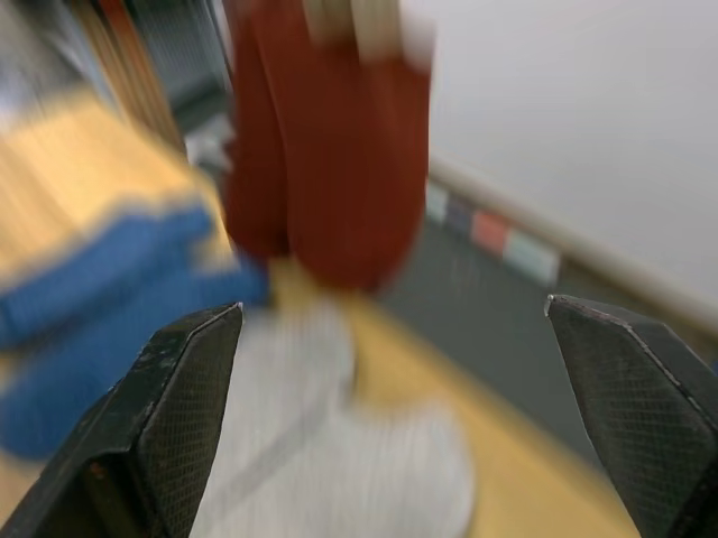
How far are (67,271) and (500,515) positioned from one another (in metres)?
0.320

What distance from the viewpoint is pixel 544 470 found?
0.216 meters

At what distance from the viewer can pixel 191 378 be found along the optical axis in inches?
2.85

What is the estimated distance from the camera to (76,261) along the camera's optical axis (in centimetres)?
32.2

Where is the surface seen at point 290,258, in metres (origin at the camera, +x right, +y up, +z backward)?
(-0.050, 0.006, -0.319)

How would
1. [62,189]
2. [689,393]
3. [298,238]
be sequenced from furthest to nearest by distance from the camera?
1. [62,189]
2. [298,238]
3. [689,393]

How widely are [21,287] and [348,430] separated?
25.6cm

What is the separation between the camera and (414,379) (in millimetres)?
254

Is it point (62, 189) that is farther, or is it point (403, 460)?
point (62, 189)

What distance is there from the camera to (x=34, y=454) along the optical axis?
0.227m

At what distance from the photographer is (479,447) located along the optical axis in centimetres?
22.6

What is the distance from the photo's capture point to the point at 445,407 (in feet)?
0.792

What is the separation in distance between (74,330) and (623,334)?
1.024 feet

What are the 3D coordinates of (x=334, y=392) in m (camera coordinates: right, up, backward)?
(-0.013, -0.069, -0.240)

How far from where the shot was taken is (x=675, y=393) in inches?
2.44

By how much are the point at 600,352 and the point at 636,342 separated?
0.010 m

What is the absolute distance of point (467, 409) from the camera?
0.240m

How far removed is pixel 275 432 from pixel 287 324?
72 mm

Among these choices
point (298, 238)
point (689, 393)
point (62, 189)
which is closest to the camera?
point (689, 393)

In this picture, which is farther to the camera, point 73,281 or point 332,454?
point 73,281

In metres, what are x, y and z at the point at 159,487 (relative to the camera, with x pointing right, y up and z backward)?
(-0.029, -0.032, -0.062)

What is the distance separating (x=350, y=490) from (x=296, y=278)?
0.144 meters

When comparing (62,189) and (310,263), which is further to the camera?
(62,189)
